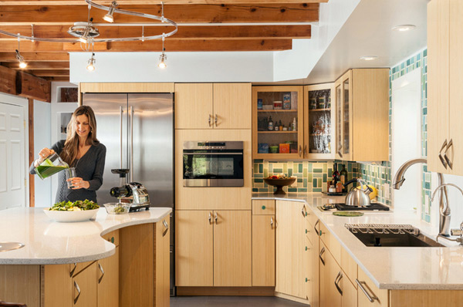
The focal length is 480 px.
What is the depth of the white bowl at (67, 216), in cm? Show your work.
Opposite edges: (43, 212), (98, 211)
Actual size: about 33.0 cm
Size in pixels = sqrt((98 - 43)^2 + (212 - 211)^2) = 55 px
Depth = focal length * actual size / size in pixels = 480 * 33.0 / 55 = 288.0 cm
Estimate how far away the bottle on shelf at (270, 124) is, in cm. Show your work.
Opposite edges: (270, 115), (270, 130)
Actual size: about 15.7 cm
Size in pixels = 130 - 115 = 15 px
Depth = focal length * actual size / size in pixels = 480 * 15.7 / 15 = 502.4 cm
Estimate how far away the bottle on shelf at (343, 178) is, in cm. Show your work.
Opposite edges: (343, 164), (343, 191)
Actual size: about 29.3 cm
Size in pixels = 191 - 164 = 27 px
Depth = focal length * actual size / size in pixels = 480 * 29.3 / 27 = 520.9 cm
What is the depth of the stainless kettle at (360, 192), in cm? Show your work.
Opposite edges: (358, 178), (358, 207)
Actual size: about 22.0 cm
Size in pixels = 207 - 178 = 29 px
Depth = focal length * actual size / size in pixels = 480 * 22.0 / 29 = 364.1 cm
